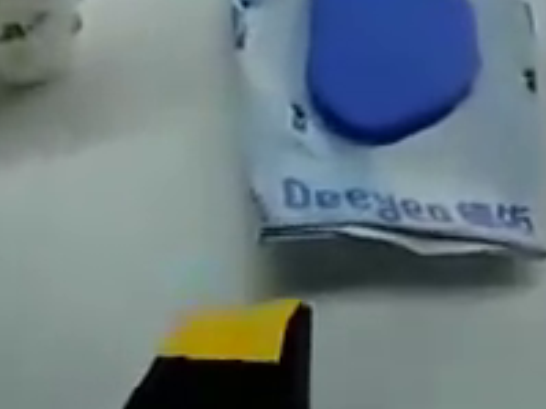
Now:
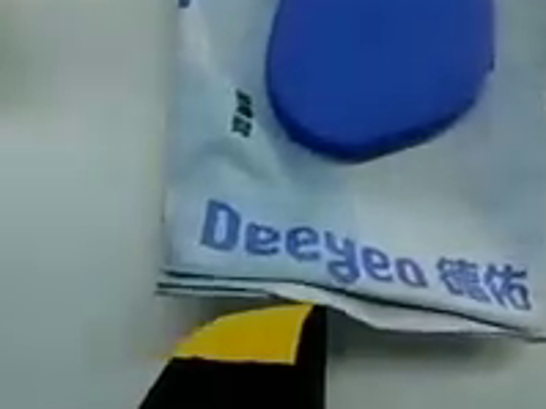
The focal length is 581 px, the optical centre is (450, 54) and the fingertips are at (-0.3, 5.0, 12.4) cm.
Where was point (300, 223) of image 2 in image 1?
[353, 186]
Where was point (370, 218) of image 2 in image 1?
[404, 179]
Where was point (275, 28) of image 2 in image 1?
[311, 56]
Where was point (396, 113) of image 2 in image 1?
[412, 105]
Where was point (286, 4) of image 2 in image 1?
[316, 37]
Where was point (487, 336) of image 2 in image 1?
[500, 254]
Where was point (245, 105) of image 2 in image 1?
[299, 112]
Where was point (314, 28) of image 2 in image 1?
[341, 52]
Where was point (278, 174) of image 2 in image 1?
[331, 156]
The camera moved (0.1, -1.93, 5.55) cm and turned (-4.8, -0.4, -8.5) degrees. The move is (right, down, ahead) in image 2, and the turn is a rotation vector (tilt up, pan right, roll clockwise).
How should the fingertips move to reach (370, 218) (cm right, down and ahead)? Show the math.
In image 1: (404, 179)
Lens distortion: small
Corrected for the turn = (404, 179) rotated by (4.8, 0.4, 8.5) degrees = (395, 121)
Parallax in y = 121 - 218 = -97 px
Pixels from centre = 121 - 54 = 67 px
Depth = (focal length * move down - pixels from centre * move ahead) / parallax = (581 * (-1.93) - 67 * 5.55) / (-97) = (-1121.33 - 371.85) / (-97) = -1493.18 / (-97) = 15.4 cm
Right of the camera ≈ -2.2 cm
Down from the camera ≈ 4.5 cm
From the fingertips = (right, down, depth) - fingertips = (-2.2, 4.5, 15.4) - (-0.3, 5.0, 12.4) = (-1.9, -0.5, 3.0) cm
Is that point where the fingertips would close? no
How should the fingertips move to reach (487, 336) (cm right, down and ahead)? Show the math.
In image 1: (500, 254)
Lens distortion: too large to triangulate
Depth by eye ≈ 15.0 cm
Right of the camera ≈ 1.0 cm
Down from the camera ≈ 7.9 cm
From the fingertips = (right, down, depth) - fingertips = (1.0, 7.9, 15.0) - (-0.3, 5.0, 12.4) = (1.3, 2.9, 2.6) cm
Is that point where the fingertips would close? no
